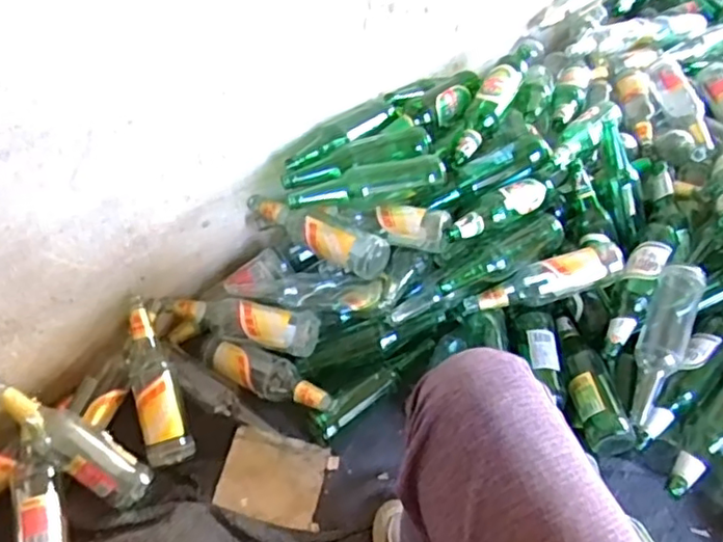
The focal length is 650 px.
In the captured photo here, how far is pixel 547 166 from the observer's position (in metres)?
1.11

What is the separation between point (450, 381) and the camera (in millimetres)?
516

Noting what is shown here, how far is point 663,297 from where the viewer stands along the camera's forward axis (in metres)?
1.03

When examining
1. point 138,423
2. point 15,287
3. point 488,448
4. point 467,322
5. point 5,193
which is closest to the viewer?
point 488,448

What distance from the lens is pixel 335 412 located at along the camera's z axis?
3.293 ft

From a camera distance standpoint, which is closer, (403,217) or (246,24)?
(246,24)

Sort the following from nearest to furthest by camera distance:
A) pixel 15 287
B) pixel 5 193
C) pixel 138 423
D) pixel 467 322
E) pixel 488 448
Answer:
pixel 488 448
pixel 5 193
pixel 15 287
pixel 138 423
pixel 467 322

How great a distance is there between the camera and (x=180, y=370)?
104.0 cm

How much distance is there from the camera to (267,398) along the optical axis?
1.02 meters

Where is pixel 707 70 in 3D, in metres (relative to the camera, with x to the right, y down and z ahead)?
(0.755, -0.438, 1.391)

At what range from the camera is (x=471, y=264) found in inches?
40.20

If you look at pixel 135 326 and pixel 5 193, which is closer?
pixel 5 193

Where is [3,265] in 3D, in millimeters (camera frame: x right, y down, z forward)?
(-457, -7, 836)

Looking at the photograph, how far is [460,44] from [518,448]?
1037mm

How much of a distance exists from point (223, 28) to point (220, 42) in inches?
0.71

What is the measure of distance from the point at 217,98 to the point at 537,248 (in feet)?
1.85

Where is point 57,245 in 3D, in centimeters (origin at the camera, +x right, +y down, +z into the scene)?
(-41.0, -3.4, 88.1)

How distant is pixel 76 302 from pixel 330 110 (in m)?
0.52

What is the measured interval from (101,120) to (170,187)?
16.7 centimetres

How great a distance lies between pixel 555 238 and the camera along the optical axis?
43.04 inches

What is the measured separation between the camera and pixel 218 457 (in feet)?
3.31

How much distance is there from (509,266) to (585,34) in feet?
2.42
